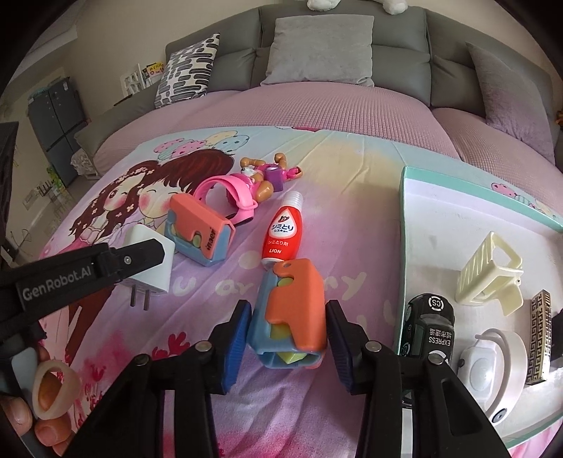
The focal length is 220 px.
Determine whether the orange-blue plastic toy @ (288,325) is narrower than 0.05m. Yes or no?
yes
